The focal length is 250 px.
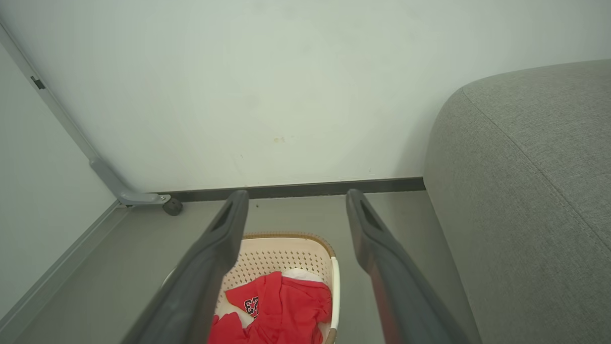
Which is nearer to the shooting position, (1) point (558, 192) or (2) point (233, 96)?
(1) point (558, 192)

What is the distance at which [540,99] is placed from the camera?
0.309 metres

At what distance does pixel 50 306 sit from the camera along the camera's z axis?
1.974ft

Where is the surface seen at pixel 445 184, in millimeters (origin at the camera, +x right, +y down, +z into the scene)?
(243, 21, 421)

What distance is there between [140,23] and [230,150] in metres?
0.342

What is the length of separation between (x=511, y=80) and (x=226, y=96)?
22.27 inches

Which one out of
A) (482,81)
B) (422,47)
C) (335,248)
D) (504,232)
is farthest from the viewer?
(335,248)

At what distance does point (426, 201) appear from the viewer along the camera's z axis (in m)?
0.639

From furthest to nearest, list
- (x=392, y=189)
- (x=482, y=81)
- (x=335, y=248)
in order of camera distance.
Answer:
(x=392, y=189) > (x=335, y=248) > (x=482, y=81)

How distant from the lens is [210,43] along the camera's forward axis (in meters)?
0.548

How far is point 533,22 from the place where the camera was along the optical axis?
0.423m

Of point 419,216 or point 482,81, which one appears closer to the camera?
point 482,81

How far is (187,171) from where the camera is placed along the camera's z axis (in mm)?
779

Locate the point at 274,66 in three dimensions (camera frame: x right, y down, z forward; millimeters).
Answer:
(-67, -229, 554)

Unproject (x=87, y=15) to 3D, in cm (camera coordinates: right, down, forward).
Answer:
(-49.1, -35.3, 55.0)

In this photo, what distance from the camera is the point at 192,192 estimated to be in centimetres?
83.0

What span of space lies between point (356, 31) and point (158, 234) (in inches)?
30.47

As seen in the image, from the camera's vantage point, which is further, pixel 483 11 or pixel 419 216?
pixel 419 216

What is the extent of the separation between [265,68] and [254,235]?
0.363m

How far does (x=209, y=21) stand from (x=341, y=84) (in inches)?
11.99

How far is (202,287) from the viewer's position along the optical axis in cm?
6.6

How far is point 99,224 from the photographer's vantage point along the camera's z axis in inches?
29.90

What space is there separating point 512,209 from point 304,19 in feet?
1.541
